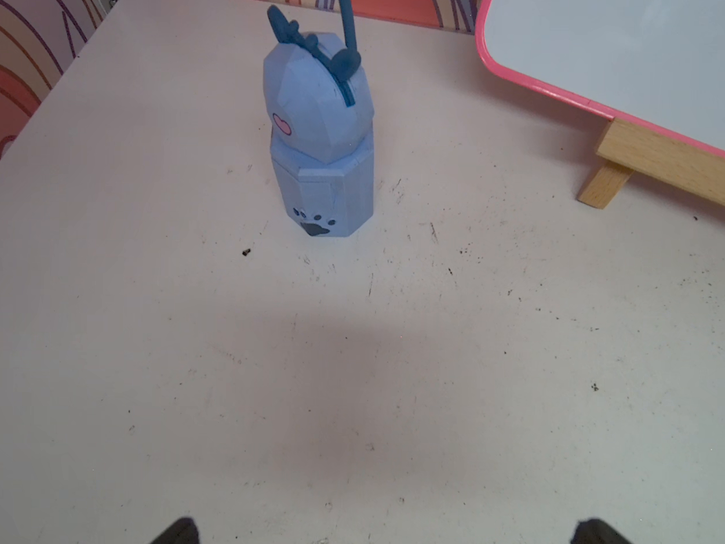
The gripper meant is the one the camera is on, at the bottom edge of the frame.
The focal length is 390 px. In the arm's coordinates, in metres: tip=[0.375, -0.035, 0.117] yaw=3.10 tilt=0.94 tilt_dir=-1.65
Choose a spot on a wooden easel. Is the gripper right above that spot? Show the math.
Wooden easel: pixel (714, 178)
Where the gripper would land: (373, 539)
Offset right in the image ≈ 0.182 m
Offset up in the image ≈ 0.164 m
Image right, in the arm's axes = (cos(yaw), sin(yaw)) = (cos(3.10), sin(3.10)) = (-0.999, 0.042)
Image up, in the arm's axes = (-sin(yaw), cos(yaw)) = (-0.042, -0.999)
Move = offset right * image right + offset up * image up = 0.182 * (-0.999, 0.042) + 0.164 * (-0.042, -0.999) = (-0.189, -0.156) m
New position = tip + move = (0.375, -0.035) + (-0.189, -0.156) = (0.186, -0.191) m
Distance to move = sqrt((-0.189)^2 + (-0.156)^2) = 0.245 m
Lined up (within 0.02 m)? 0.245 >= 0.02, so no
